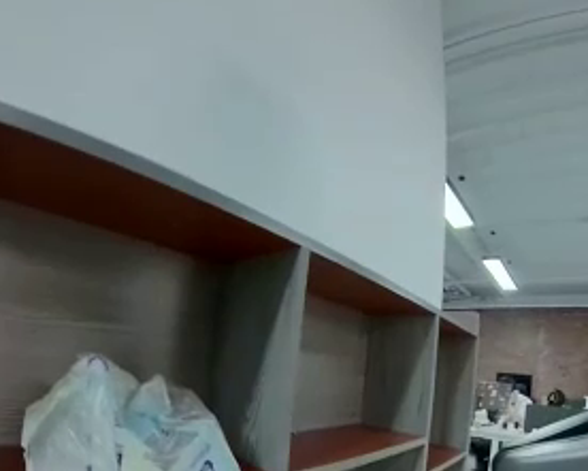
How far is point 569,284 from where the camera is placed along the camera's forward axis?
3.52 meters

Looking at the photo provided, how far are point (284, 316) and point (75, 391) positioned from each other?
0.571 feet

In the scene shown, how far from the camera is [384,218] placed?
2.187 feet

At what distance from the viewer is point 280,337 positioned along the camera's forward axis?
272mm

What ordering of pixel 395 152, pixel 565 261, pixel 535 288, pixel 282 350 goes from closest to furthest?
pixel 282 350
pixel 395 152
pixel 565 261
pixel 535 288

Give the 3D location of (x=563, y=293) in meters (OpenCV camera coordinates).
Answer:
(3.890, 0.569, 3.678)

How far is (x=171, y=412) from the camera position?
214 millimetres

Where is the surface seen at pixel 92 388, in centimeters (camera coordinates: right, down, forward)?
(-10.2, 6.6, 13.7)

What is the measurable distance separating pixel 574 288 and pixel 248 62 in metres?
5.10

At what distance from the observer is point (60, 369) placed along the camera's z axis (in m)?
0.24

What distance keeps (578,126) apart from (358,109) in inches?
84.27

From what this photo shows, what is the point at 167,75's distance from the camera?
0.39 m

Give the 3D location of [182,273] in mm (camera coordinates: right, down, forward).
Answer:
(-121, 37, 352)

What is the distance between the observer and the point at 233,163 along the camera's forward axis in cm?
43.3

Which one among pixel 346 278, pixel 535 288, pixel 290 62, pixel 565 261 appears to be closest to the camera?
pixel 346 278

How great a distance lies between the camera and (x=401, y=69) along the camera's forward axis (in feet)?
2.86

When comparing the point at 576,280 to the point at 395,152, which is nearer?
the point at 395,152

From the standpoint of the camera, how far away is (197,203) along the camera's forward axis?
9.55 inches

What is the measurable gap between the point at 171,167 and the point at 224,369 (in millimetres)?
230

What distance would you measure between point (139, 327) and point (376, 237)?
1.507ft

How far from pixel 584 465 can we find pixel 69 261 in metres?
0.39

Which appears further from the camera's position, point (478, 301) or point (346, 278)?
point (478, 301)

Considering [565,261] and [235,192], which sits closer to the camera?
[235,192]
